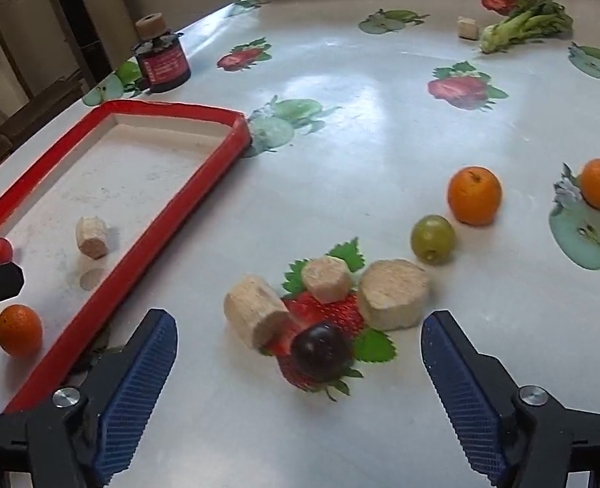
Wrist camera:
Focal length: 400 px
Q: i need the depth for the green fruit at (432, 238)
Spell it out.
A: Eight inches.
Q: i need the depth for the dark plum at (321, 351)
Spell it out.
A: Seven inches.
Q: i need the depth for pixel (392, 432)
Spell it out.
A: Seven inches.
